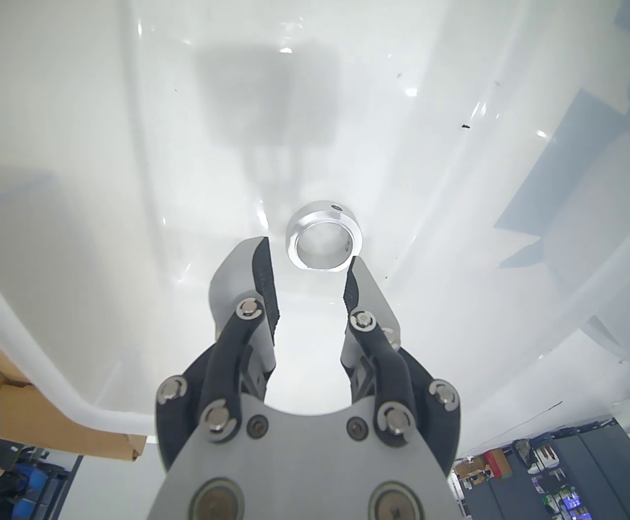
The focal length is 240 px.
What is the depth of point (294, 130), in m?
0.123
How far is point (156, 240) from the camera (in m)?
0.158
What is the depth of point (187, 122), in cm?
11.8
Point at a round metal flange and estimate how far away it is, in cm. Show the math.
Position in the image: (325, 237)
Edges: (286, 232), (362, 238)
Size in the image = sqrt((362 - 286)**2 + (238 - 232)**2) = 76 px
Real size ~ 4.9 cm
Depth = focal length * real size / size in the image = 240 * 4.9 / 76 = 15.5 cm
